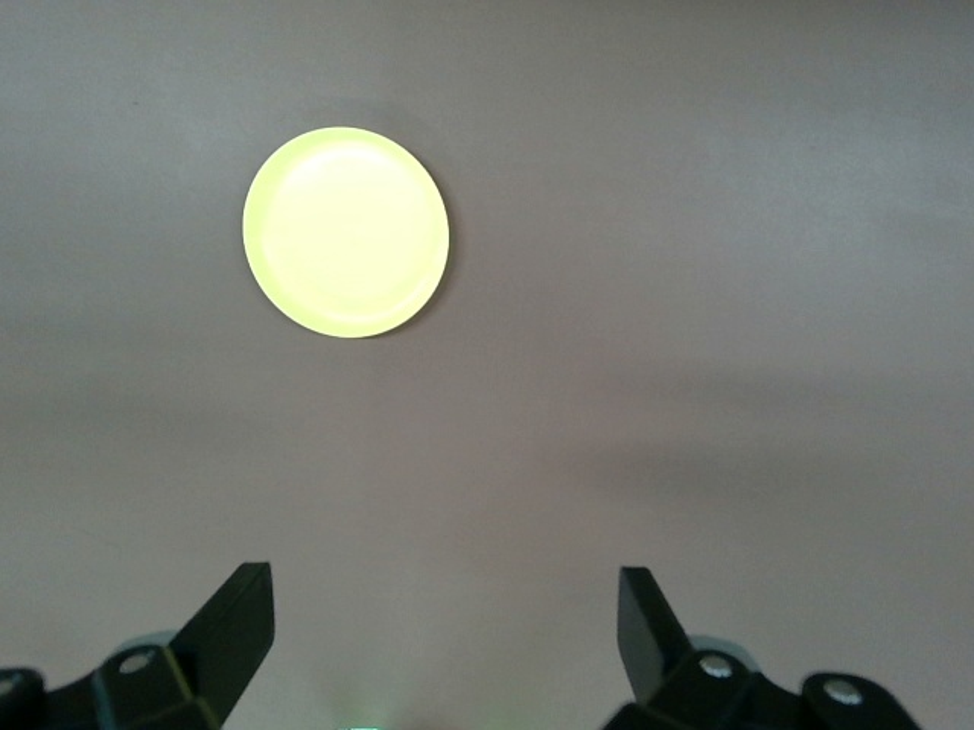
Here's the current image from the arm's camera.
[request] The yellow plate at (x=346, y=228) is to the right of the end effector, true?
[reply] No
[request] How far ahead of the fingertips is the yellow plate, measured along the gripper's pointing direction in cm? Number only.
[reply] 39.5
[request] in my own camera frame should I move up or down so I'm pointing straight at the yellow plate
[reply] up
